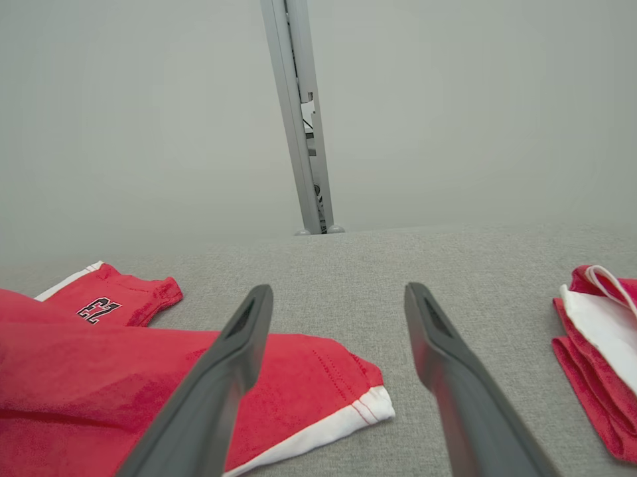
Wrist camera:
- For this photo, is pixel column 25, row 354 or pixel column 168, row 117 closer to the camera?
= pixel column 25, row 354
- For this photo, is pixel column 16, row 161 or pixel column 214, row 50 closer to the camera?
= pixel column 214, row 50
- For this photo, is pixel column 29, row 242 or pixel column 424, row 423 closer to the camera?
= pixel column 424, row 423
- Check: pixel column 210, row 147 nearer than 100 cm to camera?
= yes
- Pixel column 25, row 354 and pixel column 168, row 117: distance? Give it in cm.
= 54.5
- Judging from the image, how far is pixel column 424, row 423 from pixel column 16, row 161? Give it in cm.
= 89.5
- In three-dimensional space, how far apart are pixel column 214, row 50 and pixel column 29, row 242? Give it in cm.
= 62.8
